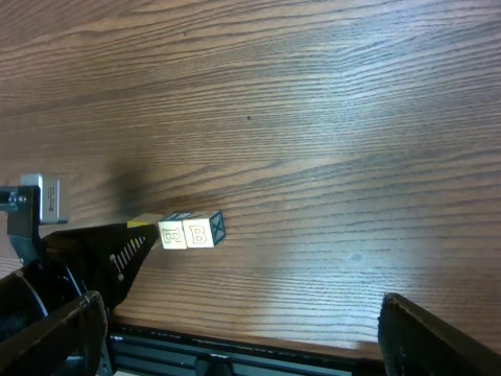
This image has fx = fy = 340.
<question>How far do I shift left or right to line up with the whitish block at pixel x=205, y=224? Give it in centimeters. No need to be exact.</question>
<answer>left 4 centimeters</answer>
<question>How much does the wrist need to advance for the fingertips to be even with the whitish block at pixel x=205, y=224? Give it in centimeters. No need to be exact.</question>
<answer>approximately 21 centimeters</answer>
